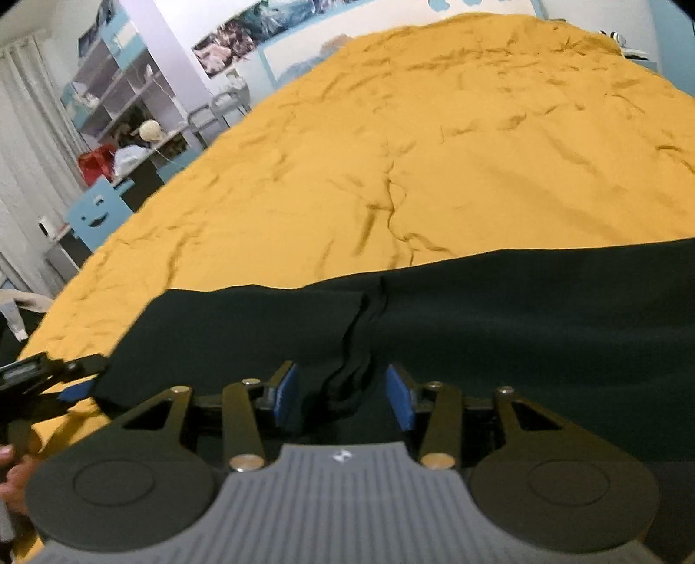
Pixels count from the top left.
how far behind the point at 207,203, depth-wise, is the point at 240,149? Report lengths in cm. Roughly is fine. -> 26 centimeters
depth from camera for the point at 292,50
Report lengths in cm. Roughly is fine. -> 154 centimeters
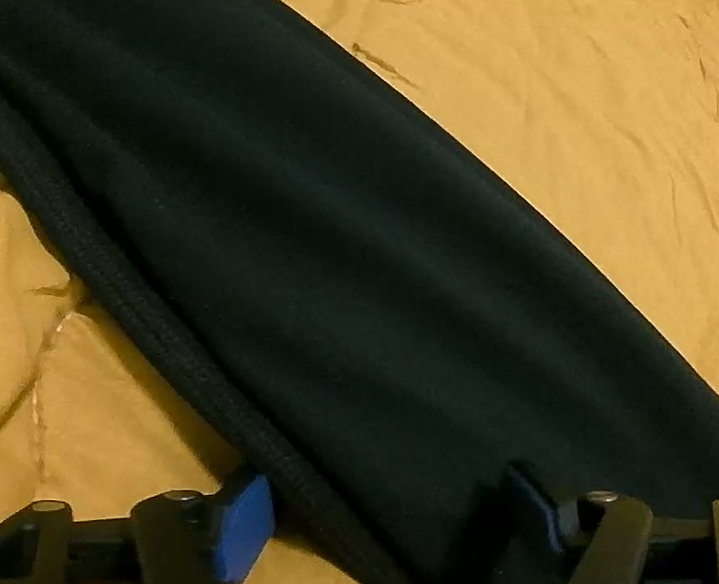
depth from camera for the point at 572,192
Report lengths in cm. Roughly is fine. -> 30 centimeters
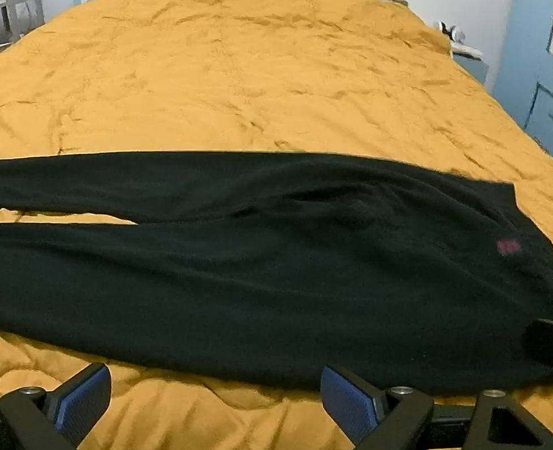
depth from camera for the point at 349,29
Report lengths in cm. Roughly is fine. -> 146 centimeters
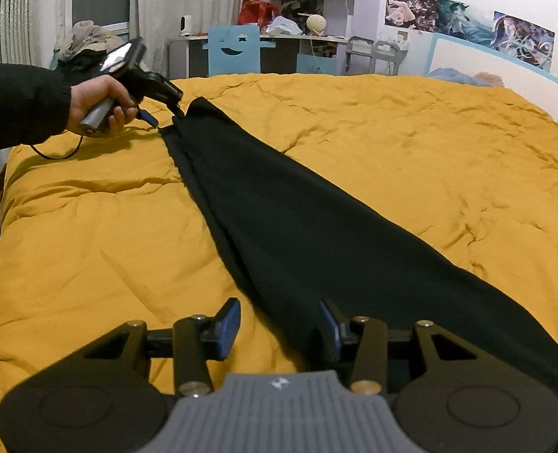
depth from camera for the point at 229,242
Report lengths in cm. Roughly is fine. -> 26 centimeters
